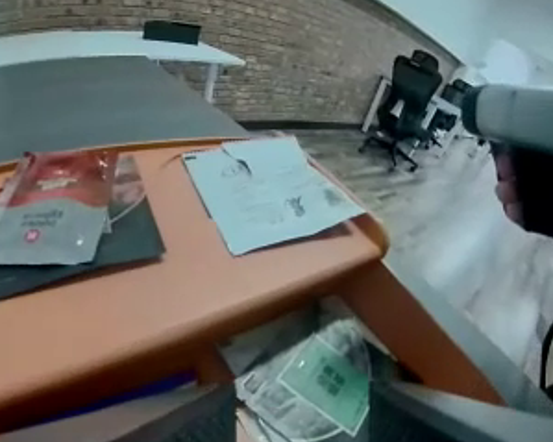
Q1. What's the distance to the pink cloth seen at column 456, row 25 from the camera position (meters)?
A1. I don't see the pink cloth anywhere in the frame.

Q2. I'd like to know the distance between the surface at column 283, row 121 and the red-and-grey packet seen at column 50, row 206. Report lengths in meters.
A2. about 2.58 meters

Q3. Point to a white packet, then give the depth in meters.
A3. column 267, row 193, 0.17 meters

